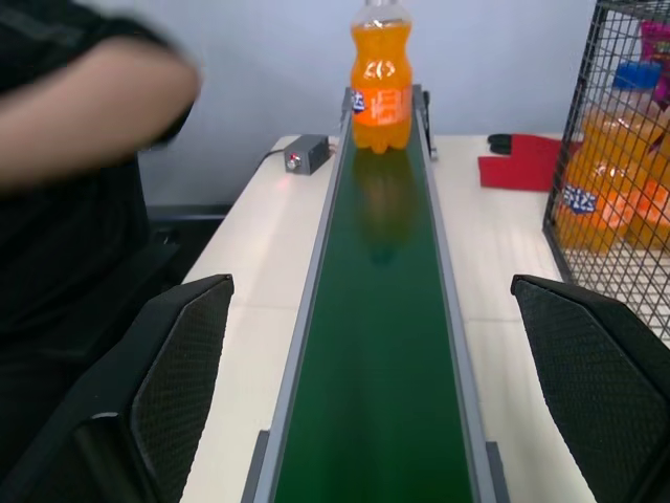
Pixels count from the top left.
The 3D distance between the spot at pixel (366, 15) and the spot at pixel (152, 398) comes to 38 cm.
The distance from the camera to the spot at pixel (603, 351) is 7 cm.
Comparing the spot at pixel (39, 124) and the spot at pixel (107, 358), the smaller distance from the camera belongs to the spot at pixel (107, 358).
